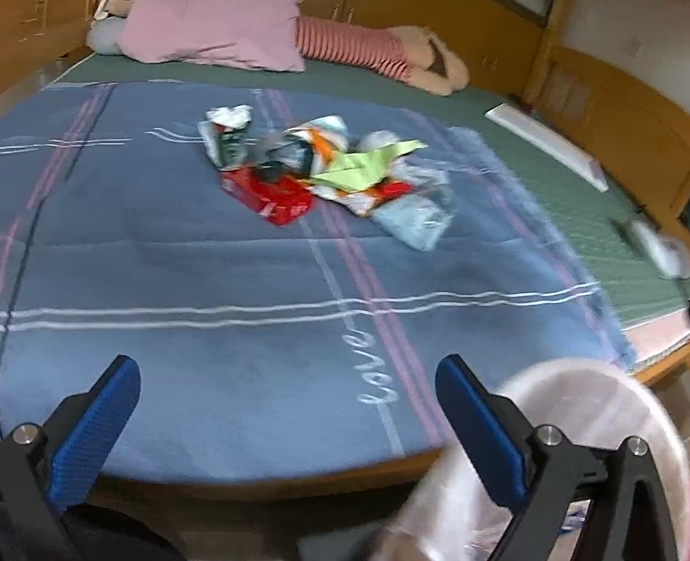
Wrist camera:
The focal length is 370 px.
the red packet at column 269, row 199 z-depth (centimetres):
37
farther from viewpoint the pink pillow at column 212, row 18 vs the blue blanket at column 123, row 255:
pink pillow
